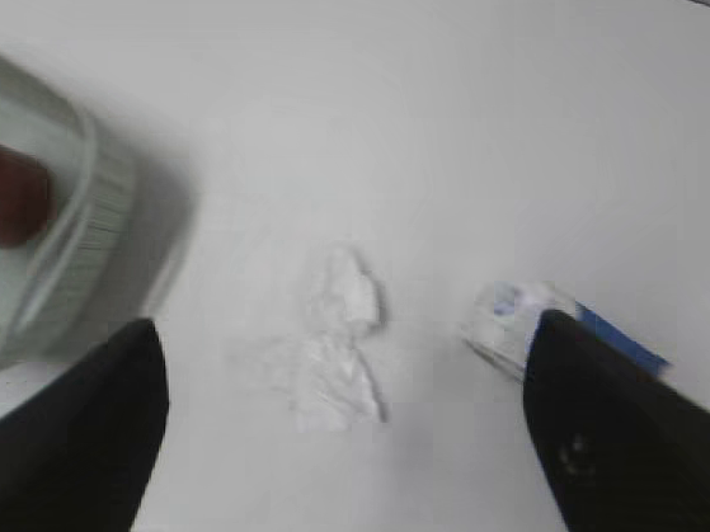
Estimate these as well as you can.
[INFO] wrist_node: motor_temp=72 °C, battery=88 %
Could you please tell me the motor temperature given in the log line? The motor temperature in the log line is 72 °C.
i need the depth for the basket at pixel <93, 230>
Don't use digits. Three hundred twenty-five millimetres.
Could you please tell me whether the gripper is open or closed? The gripper is open, with its two black fingers apart.
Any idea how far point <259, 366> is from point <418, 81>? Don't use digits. One hundred eighty-nine millimetres.
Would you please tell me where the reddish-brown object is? The reddish-brown object is in the pale grey container on the left.
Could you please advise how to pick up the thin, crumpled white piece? Pinch it gently from above.
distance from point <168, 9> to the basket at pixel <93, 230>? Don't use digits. One hundred forty-four millimetres.
